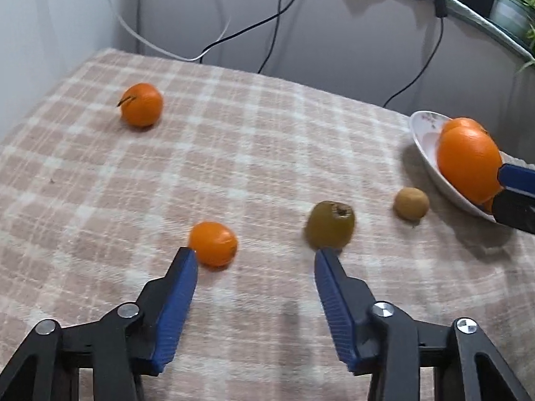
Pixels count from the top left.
Grasp planning: width of the mandarin at (213,237)? Use metres. A rough figure will do. Digits only.
0.03

how far away is the mandarin at (213,237) from the camera in this shot
Use metres. A rough figure will do. Digits only.
0.15

